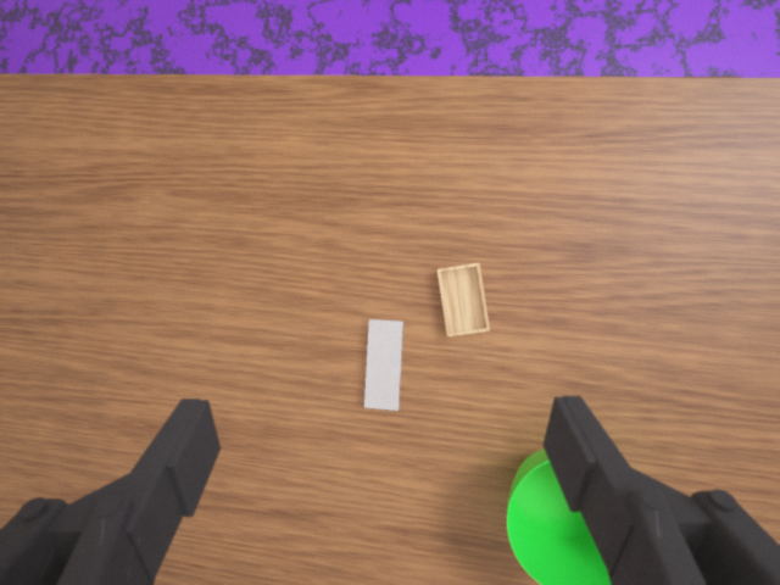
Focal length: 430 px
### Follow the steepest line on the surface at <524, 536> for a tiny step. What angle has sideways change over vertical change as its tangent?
14°

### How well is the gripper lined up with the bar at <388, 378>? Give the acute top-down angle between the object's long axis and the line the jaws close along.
87°

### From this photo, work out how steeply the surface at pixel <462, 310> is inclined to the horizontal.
0°

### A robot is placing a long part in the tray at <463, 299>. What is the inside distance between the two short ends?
6.0 centimeters

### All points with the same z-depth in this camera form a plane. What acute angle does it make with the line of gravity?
82°

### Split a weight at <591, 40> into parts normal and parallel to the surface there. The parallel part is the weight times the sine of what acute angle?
0°

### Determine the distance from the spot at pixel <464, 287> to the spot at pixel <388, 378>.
11.7 centimeters

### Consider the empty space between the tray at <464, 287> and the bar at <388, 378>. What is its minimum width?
4.1 centimeters

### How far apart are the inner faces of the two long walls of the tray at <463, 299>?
3.5 centimeters

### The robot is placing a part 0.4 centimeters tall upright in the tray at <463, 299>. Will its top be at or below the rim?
yes

